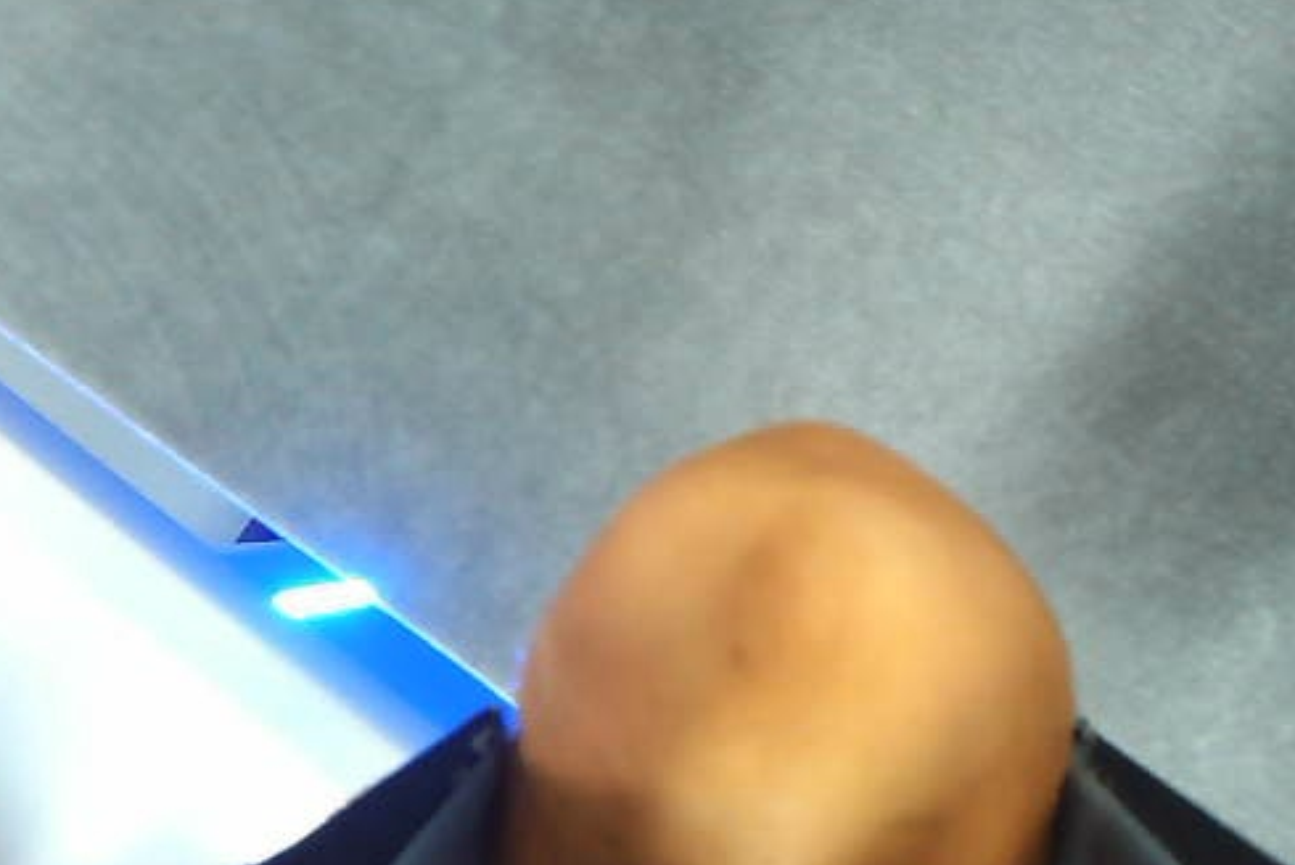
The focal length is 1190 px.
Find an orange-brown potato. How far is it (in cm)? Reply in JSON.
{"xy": [788, 771], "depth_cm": 9.6}
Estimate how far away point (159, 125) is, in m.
0.29
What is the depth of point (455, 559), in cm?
29.4
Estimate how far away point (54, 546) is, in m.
0.31
